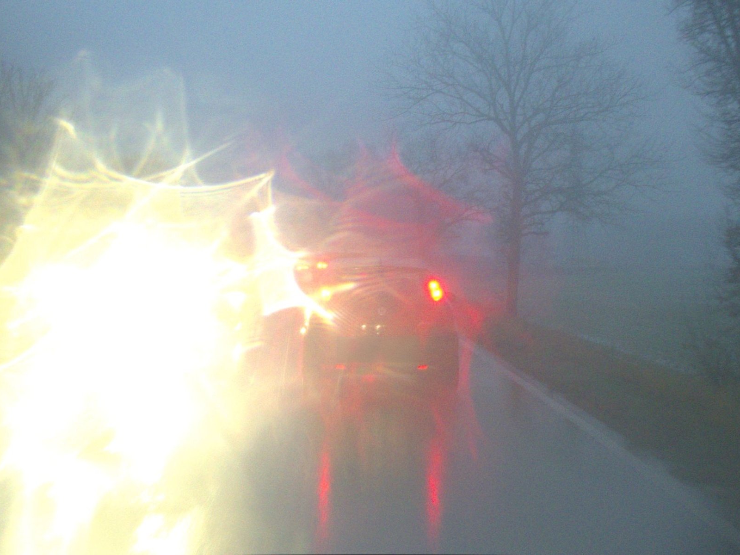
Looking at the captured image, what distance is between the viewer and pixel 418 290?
1595 cm

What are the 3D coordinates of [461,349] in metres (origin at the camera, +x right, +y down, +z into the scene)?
(0.92, 0.72, 15.84)

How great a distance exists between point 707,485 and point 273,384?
20.0 ft

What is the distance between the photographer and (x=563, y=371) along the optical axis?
19451 millimetres

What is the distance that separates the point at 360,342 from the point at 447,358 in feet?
2.92

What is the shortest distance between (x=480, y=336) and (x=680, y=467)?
476 cm

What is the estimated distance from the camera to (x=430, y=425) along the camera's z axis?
15.8 meters

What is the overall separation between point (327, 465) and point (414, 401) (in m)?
1.09

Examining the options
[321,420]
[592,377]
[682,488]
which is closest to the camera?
[682,488]

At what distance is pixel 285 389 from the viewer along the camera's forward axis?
51.8 ft

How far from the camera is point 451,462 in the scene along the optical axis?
15.8 m

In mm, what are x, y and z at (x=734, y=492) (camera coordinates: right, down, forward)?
(2353, 1383, 10258)

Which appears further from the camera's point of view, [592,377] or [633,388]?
[592,377]

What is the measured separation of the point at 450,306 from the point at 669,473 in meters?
5.14

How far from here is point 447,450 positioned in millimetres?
15783

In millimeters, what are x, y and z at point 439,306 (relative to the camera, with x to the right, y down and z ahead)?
(702, 294, 15967)

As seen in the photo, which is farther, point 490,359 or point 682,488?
point 490,359

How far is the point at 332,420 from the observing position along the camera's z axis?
15827mm

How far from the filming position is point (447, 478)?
1582 centimetres

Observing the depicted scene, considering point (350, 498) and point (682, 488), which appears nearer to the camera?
point (682, 488)

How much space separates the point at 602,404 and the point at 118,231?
1138 centimetres

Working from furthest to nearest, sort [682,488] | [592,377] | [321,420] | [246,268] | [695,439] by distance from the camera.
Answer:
[246,268] > [592,377] > [321,420] > [695,439] > [682,488]

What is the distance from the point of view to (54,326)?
25.4 metres
